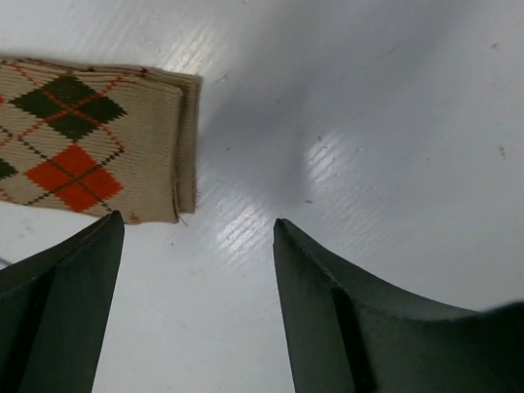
Q1. left or right: which way must the argyle sock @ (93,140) shift to be centred horizontally in the frame?
(a) left
(b) right
A1. (b)

Q2. Would the fingertips stop short of being level with the argyle sock if the gripper moved 3 cm the way it points?
(a) Yes
(b) No
A2. (a)

